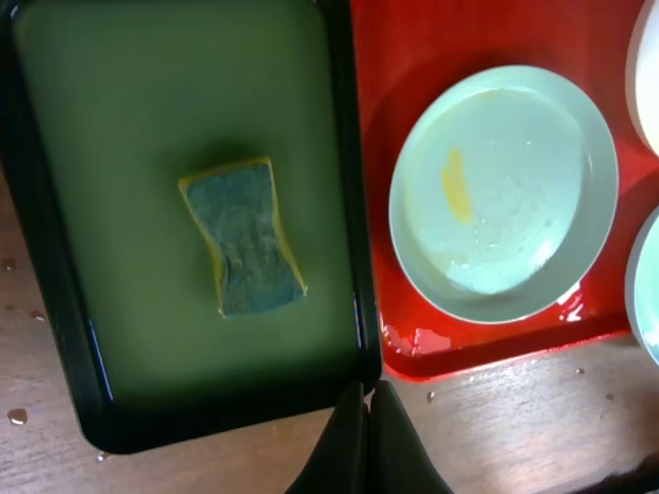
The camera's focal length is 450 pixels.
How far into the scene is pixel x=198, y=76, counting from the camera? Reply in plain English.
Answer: It's 0.276m away.
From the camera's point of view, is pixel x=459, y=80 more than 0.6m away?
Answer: No.
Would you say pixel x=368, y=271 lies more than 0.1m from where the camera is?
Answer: Yes.
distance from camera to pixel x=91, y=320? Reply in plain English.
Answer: 0.296m, roughly.
